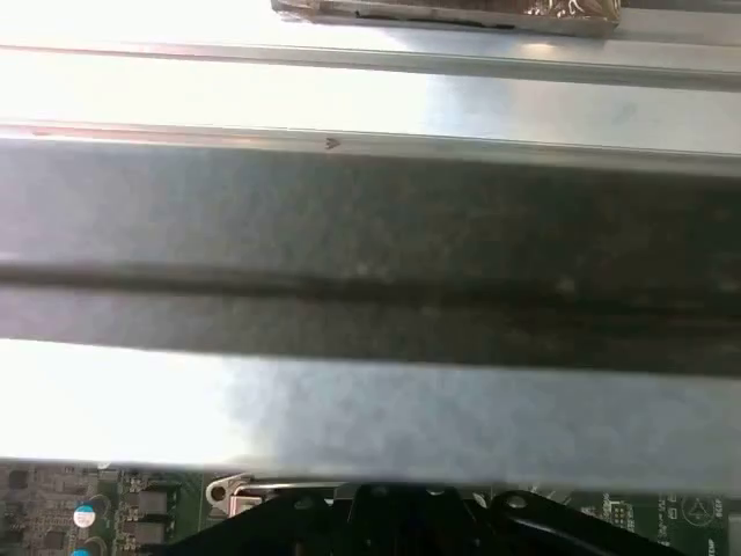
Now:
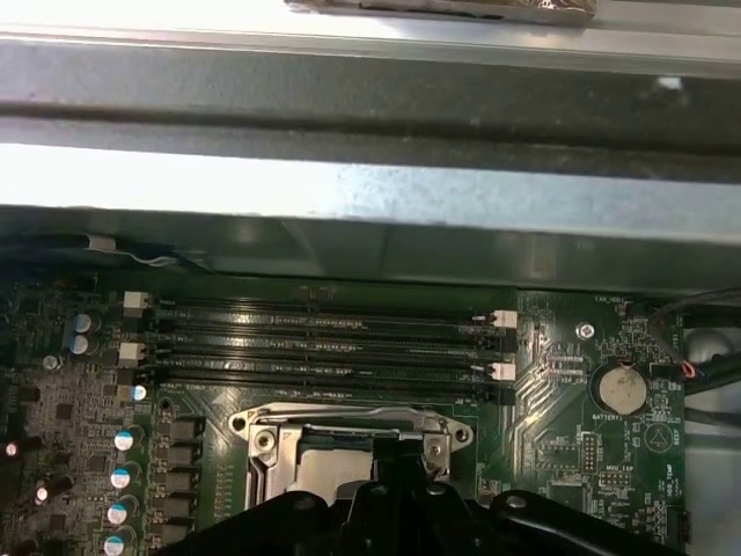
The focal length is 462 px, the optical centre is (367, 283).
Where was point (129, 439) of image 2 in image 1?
[91, 515]
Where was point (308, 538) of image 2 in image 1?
on the gripper
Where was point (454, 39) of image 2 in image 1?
[461, 52]
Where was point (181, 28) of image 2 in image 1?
[158, 40]
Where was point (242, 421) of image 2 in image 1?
[222, 490]
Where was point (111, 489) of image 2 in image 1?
out of view
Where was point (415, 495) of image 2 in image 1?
on the gripper
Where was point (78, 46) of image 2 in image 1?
on the gripper
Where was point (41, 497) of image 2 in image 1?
out of view
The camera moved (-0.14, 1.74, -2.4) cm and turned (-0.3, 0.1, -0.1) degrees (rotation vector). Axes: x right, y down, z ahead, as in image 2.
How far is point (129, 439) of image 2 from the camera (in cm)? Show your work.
Same point in image 1: (91, 515)
Lens distortion: small
With the camera's turn undone = (91, 515) rotated by (0.3, -0.1, 0.1) degrees = (90, 512)
Disparity in y = 512 − 439 = 73 px
Pixels from centre = 512 − 283 = 229 px
Depth = (focal length × move down − pixels from centre × move ahead) ÷ disparity = (462 × 1.74 − 229 × (-2.4)) ÷ 73 = (803.88 − (-549.6)) ÷ 73 = 1353.48 ÷ 73 = 18.5 cm
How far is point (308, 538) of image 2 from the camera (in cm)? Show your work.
Same point in image 1: it moves with the camera, so can't triangulate
Depth by eye ≈ 9.6 cm
